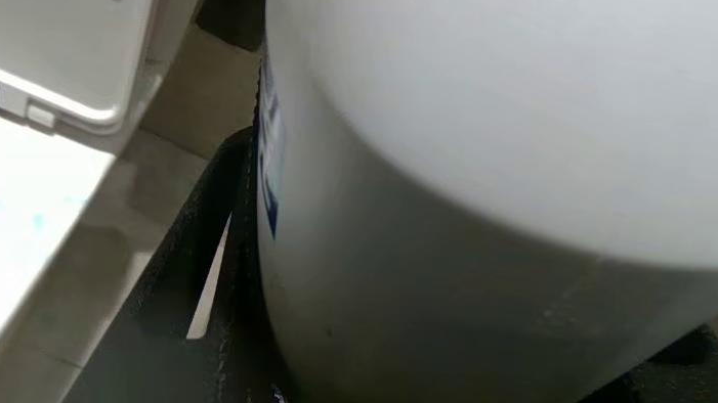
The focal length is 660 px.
Q: Does the point at (376,390) appear deeper in the image than the point at (14,302)? (yes/no)
A: No
Q: Does the point at (90,5) appear deeper in the image than the point at (174,157)? (yes/no)
A: No
Q: Does the point at (200,96) appear deeper in the image than the point at (350,395)? (yes/no)
A: Yes
Q: The point at (434,131) is how far from the camera?
A: 5.1 centimeters
Q: How far does the point at (174,157) sit from the point at (200,96)?
A: 16.6 centimeters
Q: What's the spatial distance between the point at (90,5) and the point at (434,131)?
A: 41.9 centimeters
Q: Determine the distance from the point at (14,302) to the point at (350,395).
A: 38.7 centimeters
